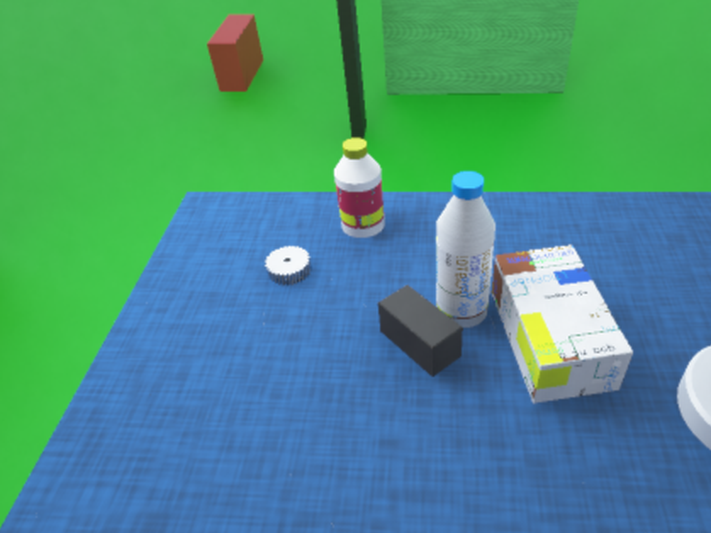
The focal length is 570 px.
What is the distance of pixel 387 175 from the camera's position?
2.153 m

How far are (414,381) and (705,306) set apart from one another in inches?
14.06

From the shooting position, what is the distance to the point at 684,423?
527mm

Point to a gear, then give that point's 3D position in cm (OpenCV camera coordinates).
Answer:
(287, 265), at (-8.2, 0.0, 73.5)

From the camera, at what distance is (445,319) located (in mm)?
596

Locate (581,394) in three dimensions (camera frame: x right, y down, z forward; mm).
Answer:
(233, 131, 562)

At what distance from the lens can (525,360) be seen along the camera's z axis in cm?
57.5

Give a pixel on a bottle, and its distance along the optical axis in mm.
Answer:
(465, 252), 576 mm

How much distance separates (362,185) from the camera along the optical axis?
73.8 cm

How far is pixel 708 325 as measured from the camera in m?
0.616

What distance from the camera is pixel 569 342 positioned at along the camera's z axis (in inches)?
21.30

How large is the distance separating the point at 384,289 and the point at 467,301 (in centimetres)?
12.6

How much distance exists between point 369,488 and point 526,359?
203 mm

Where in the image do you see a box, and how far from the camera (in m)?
[559,325], 0.559 m

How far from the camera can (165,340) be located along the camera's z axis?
68.4 centimetres

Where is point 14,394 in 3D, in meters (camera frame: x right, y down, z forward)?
(-0.864, 0.331, 1.541)
